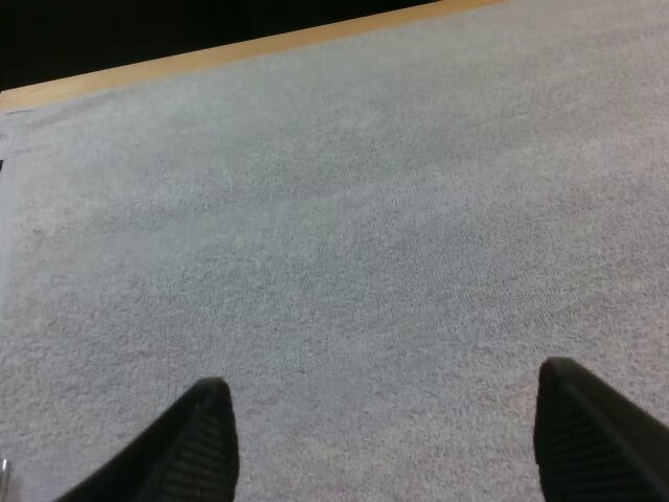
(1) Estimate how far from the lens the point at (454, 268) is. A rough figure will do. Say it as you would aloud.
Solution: Thirty-nine centimetres.
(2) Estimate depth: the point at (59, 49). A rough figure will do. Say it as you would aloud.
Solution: Sixty-six centimetres.
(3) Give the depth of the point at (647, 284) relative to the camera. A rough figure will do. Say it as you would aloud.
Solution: Thirty-six centimetres.
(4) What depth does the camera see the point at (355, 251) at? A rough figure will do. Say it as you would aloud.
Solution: Forty centimetres.
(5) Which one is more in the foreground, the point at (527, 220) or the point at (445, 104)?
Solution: The point at (527, 220).
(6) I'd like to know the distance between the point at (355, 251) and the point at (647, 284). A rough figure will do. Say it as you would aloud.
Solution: Seventeen centimetres.
